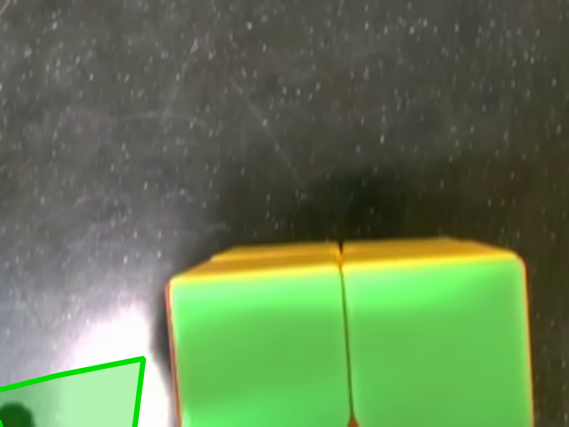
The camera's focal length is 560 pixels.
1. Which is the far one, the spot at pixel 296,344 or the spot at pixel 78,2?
spot at pixel 78,2
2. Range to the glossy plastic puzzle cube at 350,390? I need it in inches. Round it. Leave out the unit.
3
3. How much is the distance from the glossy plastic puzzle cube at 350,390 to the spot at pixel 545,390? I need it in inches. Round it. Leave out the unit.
3
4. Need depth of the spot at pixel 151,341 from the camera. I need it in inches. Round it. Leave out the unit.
5
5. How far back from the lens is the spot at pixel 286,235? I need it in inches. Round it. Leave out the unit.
5
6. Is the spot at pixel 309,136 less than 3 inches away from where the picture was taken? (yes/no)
No
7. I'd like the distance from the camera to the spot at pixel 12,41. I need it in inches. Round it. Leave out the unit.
5
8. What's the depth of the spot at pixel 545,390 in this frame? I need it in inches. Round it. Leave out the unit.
5
